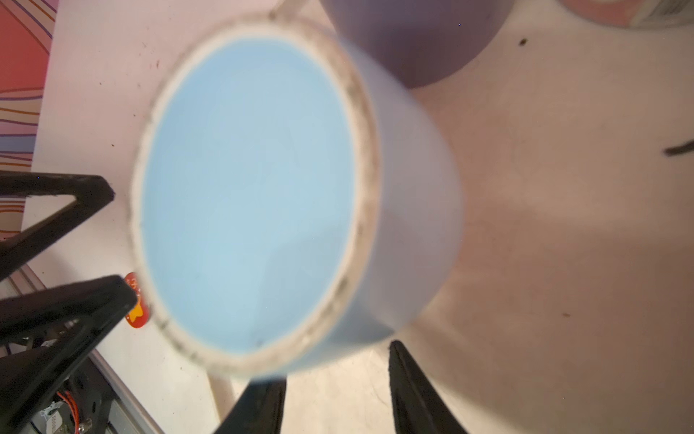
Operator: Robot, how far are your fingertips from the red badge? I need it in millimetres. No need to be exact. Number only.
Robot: 228
